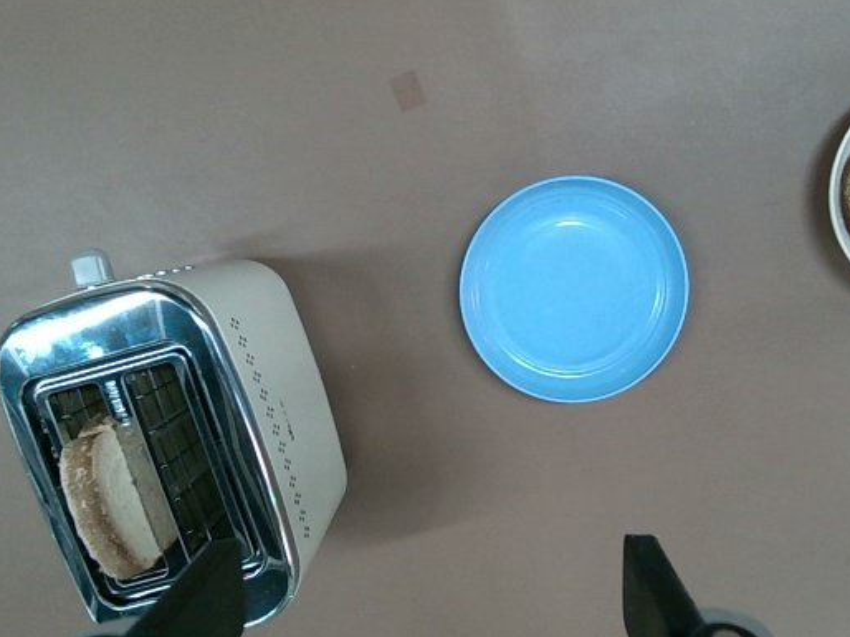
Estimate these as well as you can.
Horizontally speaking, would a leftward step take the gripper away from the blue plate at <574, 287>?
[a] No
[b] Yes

b

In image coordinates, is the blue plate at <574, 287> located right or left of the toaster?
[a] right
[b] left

a

